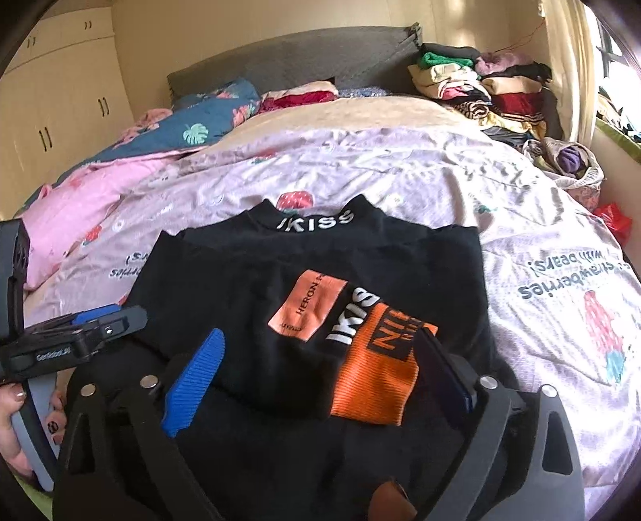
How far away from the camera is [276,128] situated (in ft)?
2.891

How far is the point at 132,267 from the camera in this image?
0.308 meters

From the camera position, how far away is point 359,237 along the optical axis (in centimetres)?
26.7

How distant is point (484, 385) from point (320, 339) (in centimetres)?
12.7

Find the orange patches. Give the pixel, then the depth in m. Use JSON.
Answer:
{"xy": [373, 361], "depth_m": 0.155}

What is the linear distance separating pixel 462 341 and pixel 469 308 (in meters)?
0.030

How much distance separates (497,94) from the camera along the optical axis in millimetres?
941

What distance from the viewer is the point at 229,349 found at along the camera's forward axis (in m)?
0.175

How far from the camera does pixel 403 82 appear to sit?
142.1 cm

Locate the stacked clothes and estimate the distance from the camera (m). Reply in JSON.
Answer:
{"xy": [482, 87], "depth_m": 0.960}

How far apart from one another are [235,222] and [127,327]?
20.8 cm

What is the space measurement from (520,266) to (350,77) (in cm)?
186.1

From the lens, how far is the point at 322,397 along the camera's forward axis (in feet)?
0.459

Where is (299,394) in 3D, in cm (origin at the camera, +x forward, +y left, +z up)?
(14.5, 1.4, -8.8)

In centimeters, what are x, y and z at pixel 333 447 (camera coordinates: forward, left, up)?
(11.8, -0.8, -11.4)

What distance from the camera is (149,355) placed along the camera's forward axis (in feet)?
0.591

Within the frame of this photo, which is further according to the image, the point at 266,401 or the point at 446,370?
the point at 266,401

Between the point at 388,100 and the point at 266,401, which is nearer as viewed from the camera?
the point at 266,401

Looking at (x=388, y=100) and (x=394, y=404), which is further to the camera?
(x=388, y=100)
